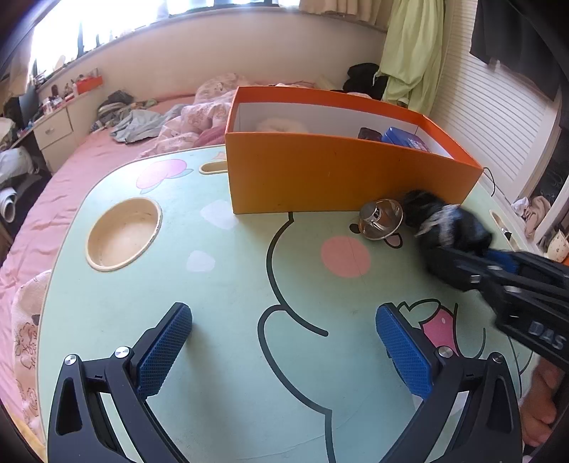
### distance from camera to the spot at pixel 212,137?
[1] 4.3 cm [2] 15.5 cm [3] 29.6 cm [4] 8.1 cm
3

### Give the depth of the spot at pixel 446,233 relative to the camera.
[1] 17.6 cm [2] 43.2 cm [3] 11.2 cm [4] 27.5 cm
3

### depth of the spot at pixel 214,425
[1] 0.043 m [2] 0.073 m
2

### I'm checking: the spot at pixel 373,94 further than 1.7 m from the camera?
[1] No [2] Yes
1

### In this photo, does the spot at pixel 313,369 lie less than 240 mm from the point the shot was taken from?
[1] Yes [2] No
1

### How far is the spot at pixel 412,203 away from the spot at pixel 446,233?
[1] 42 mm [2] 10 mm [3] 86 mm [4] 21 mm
1

